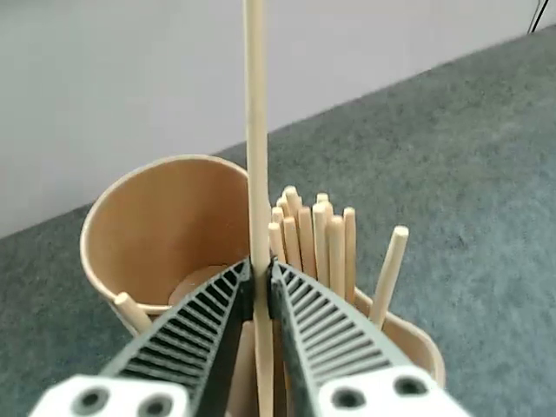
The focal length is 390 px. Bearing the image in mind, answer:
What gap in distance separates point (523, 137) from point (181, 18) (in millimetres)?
367

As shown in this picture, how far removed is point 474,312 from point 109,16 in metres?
0.38

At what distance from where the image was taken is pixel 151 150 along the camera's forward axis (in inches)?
16.78

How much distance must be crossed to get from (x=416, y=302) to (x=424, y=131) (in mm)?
219

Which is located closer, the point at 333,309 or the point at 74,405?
the point at 74,405

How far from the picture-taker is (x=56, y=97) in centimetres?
35.3

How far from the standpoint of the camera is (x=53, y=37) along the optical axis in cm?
32.1

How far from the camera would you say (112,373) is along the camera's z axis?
0.08 metres

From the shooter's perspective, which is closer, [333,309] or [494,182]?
[333,309]

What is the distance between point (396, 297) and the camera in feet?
1.04

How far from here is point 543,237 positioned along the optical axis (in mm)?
335

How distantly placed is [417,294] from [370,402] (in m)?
0.27

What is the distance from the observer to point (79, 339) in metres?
0.33

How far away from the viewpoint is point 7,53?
315 millimetres

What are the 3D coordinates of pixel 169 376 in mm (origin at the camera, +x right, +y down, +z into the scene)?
(-23, 36, 84)

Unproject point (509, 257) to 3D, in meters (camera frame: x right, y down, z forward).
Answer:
(0.192, 0.041, 0.327)

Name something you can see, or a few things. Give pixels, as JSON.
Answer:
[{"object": "single chopstick", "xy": [254, 130]}]

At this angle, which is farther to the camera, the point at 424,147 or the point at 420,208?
the point at 424,147
